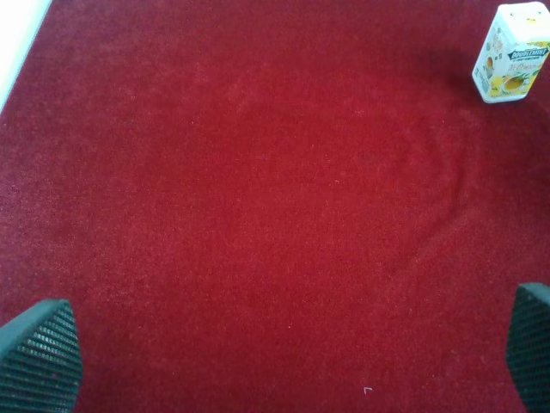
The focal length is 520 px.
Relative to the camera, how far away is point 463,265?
40.0 centimetres

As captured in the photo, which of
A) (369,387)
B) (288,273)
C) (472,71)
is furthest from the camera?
(472,71)

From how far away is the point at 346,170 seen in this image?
448 mm

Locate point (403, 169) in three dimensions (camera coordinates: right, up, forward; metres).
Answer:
(0.108, 0.033, 0.450)

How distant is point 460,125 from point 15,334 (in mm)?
446

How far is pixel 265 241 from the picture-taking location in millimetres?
409

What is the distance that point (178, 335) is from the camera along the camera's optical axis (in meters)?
0.37

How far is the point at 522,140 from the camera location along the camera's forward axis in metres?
0.47

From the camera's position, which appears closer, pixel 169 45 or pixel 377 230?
pixel 377 230

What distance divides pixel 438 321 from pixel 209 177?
213 mm

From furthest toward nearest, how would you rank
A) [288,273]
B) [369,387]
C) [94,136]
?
1. [94,136]
2. [288,273]
3. [369,387]

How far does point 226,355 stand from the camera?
0.36 meters

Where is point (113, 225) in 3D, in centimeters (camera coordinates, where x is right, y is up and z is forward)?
(-13.0, -1.5, 41.5)

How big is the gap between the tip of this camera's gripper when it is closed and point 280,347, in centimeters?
25.3

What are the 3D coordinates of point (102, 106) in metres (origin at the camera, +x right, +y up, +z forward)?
(-0.160, 0.093, 0.483)

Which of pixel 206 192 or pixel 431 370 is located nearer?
pixel 431 370

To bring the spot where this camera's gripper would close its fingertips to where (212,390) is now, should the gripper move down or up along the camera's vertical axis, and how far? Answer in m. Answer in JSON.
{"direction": "down", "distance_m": 0.093}

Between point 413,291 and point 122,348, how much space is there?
0.693ft

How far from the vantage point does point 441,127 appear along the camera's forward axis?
475mm

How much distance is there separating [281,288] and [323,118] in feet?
0.57

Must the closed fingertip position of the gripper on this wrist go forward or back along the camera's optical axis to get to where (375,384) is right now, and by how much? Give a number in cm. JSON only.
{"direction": "forward", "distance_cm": 23.1}

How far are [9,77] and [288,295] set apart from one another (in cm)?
34.2

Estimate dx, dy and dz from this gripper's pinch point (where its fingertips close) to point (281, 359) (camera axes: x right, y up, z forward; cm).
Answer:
(-0.1, -7.6, 23.9)

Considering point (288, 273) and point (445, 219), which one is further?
point (445, 219)

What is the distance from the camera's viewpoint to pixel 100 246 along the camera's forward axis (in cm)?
40.5

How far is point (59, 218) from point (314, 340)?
0.727 ft

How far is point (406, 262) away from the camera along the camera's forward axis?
15.76 inches
